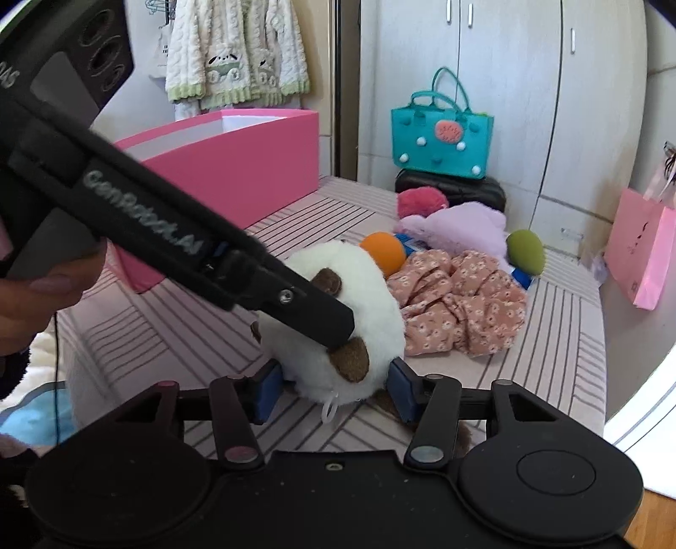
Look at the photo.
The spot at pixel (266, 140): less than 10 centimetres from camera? no
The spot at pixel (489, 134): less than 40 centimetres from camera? no
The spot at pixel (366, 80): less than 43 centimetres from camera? no
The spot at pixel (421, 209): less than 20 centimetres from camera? no
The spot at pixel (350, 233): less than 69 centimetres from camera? yes
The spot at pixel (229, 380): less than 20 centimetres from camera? yes
